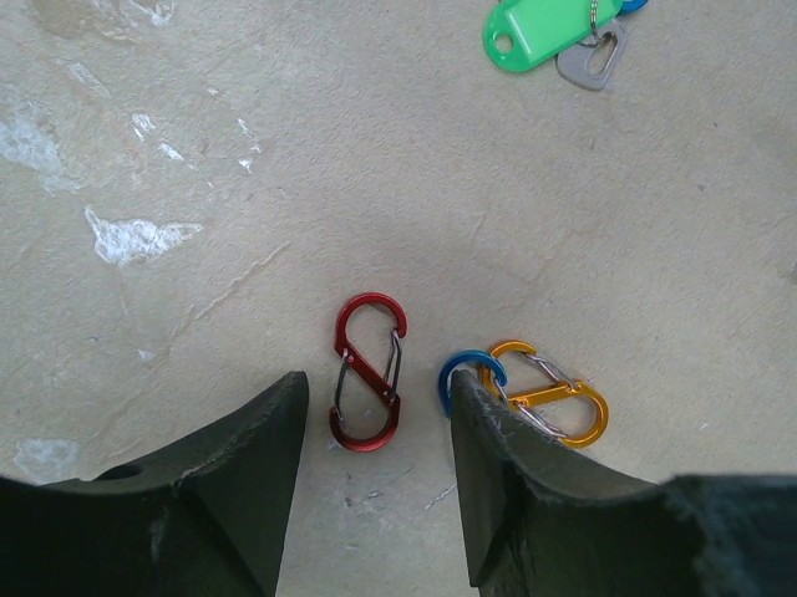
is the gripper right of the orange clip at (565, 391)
Nope
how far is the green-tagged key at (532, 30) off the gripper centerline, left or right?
4.9 centimeters right
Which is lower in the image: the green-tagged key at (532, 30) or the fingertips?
The fingertips
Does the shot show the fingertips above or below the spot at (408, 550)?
Above
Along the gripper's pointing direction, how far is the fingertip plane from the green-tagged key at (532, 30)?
8.4 centimeters
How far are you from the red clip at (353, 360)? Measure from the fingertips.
1.2 centimeters
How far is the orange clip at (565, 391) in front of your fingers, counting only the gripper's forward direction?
0.8 centimeters
